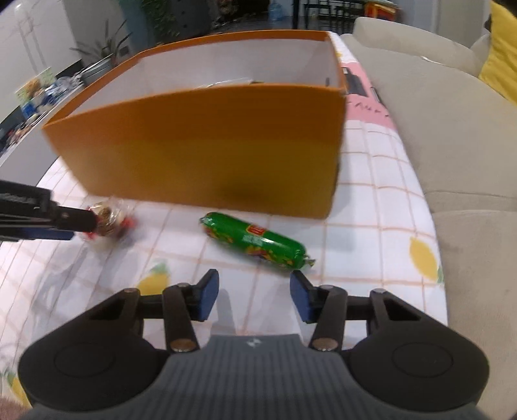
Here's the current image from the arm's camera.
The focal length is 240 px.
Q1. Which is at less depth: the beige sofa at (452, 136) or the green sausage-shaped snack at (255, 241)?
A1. The green sausage-shaped snack.

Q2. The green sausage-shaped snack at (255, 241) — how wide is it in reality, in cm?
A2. About 2.1 centimetres.

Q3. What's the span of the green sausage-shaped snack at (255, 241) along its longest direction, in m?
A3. About 0.094 metres.

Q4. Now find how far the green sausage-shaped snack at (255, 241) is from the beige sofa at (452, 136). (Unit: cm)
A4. About 36.3 centimetres.

